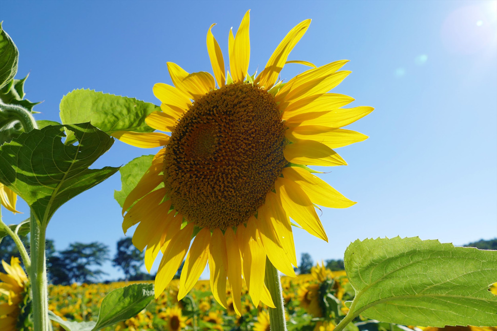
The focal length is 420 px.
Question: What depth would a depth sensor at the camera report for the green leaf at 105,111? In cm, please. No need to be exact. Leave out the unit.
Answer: 41

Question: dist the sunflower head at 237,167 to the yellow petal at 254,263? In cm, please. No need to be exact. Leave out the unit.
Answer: 8

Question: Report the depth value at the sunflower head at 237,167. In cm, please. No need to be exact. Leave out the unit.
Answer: 35

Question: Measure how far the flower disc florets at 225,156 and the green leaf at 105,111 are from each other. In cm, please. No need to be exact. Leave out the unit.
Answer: 14

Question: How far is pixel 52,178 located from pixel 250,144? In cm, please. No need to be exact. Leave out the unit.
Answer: 16

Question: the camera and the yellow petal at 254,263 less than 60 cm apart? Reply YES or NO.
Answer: YES.

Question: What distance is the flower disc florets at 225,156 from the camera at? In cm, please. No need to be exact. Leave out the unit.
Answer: 36

